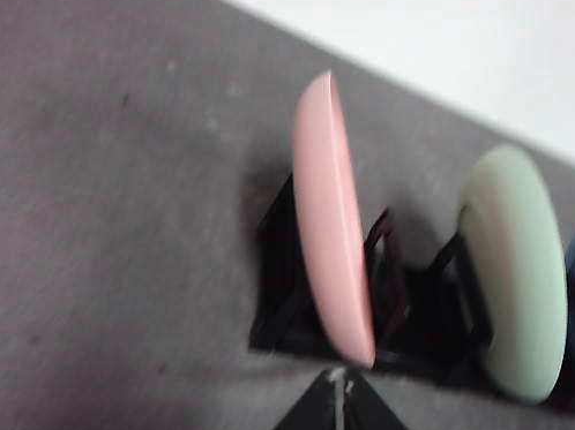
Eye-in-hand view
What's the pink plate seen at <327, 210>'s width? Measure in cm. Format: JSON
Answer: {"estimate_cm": 3}
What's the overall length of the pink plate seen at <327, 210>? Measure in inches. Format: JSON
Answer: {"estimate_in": 6}
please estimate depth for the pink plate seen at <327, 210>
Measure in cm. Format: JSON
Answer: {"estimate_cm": 27}
